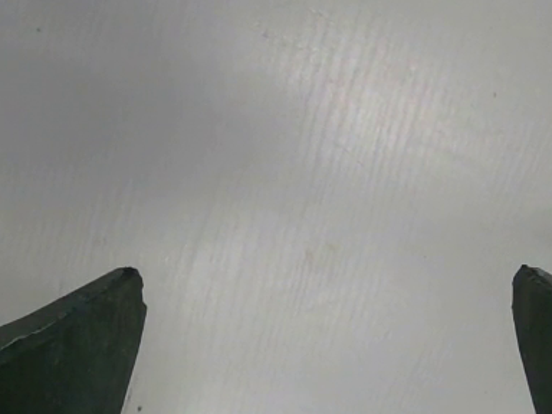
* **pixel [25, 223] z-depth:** 28.1 cm
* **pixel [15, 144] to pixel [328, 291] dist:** 15.5 cm
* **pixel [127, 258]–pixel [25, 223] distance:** 4.5 cm
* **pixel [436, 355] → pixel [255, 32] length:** 19.1 cm
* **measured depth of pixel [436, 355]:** 32.8 cm
